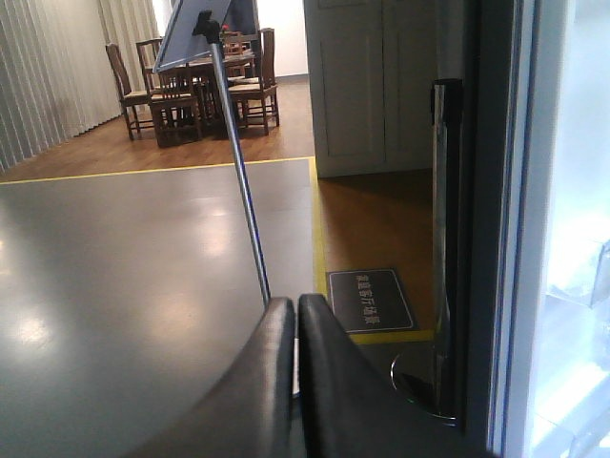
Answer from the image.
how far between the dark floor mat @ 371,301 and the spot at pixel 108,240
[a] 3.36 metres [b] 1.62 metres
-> [b]
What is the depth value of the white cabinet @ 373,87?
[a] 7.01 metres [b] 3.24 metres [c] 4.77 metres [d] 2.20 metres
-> [b]
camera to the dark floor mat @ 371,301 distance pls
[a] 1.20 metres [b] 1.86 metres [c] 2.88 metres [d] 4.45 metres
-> [b]
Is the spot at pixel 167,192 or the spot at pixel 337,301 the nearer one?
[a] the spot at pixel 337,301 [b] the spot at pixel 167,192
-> [a]
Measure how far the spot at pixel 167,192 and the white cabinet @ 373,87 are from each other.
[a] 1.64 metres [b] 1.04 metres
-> [a]
